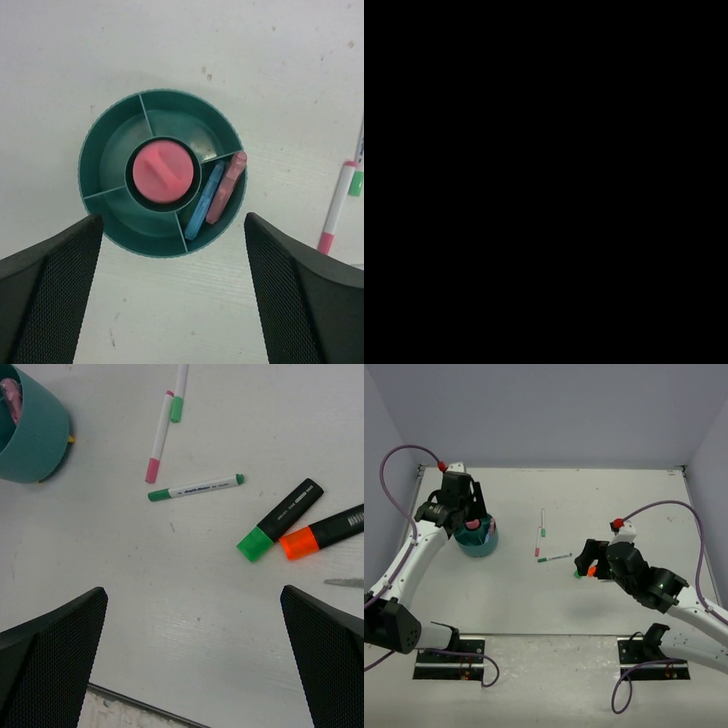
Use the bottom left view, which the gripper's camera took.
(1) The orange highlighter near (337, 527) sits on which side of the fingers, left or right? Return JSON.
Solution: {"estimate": "right"}
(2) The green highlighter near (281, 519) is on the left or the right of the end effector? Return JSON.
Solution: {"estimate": "right"}
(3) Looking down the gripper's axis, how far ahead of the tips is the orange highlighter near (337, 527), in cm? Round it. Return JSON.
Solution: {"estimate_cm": 12}
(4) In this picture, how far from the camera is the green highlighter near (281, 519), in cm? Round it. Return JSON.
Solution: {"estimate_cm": 31}
